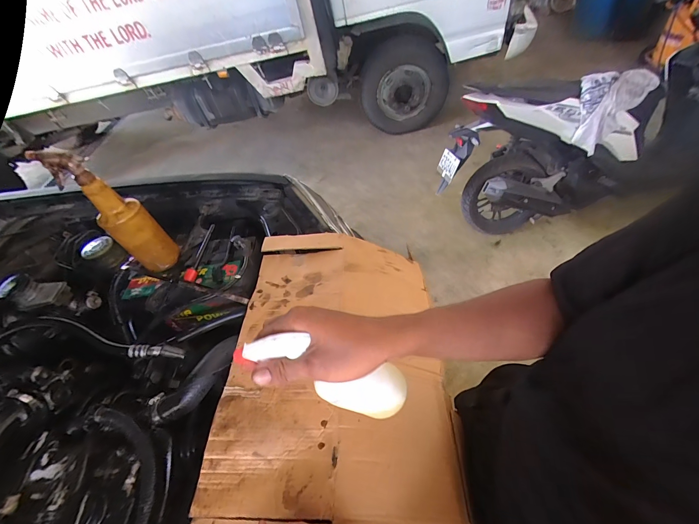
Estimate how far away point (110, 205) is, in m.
0.611
